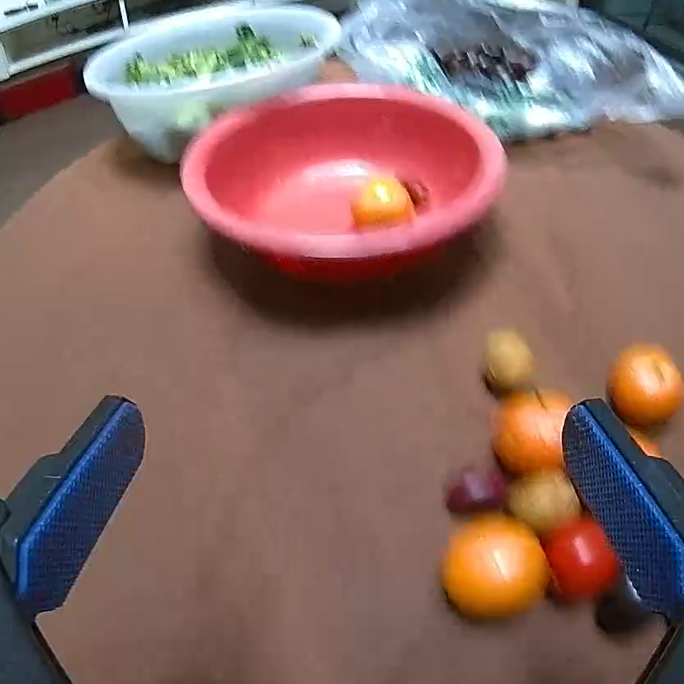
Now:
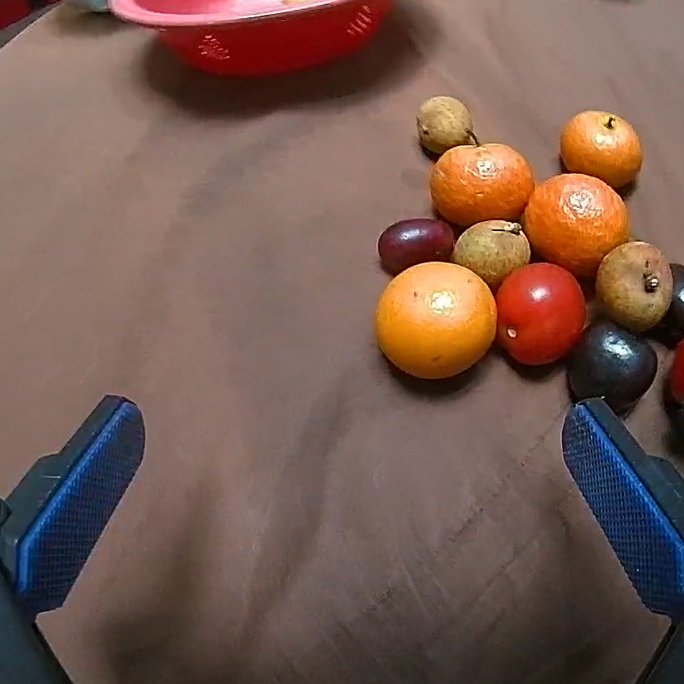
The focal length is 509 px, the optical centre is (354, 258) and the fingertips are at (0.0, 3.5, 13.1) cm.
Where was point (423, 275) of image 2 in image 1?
[484, 533]
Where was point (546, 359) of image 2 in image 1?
[587, 600]
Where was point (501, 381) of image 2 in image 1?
[548, 618]
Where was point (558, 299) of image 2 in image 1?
[600, 556]
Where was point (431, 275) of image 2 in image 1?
[492, 534]
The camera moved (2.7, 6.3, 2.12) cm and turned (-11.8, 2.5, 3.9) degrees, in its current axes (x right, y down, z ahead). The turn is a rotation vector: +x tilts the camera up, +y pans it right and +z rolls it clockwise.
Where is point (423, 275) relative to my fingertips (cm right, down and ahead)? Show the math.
Match in image 1: (484, 533)
Lens distortion: too large to triangulate
Depth ≈ 16.3 cm
Right of the camera = (x - centre x) * depth / focal length = (423 - 354) * 16.3 / 509 = 2.2 cm
Down from the camera = (y - centre y) * depth / focal length = (275 - 258) * 16.3 / 509 = 0.5 cm
Offset = (right, down, depth) - fingertips = (2.2, 0.5, 16.3) - (0.0, 3.5, 13.1) = (2.2, -3.0, 3.2) cm
Is that point where the fingertips would close? no
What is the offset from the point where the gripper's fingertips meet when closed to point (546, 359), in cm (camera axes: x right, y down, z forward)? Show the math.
Match in image 1: (587, 600)
Lens distortion: too large to triangulate
Depth ≈ 16.3 cm
Right of the camera ≈ 6.6 cm
Down from the camera ≈ 3.5 cm
Offset = (right, down, depth) - fingertips = (6.6, 3.5, 16.3) - (0.0, 3.5, 13.1) = (6.6, 0.0, 3.2) cm
Is that point where the fingertips would close? no
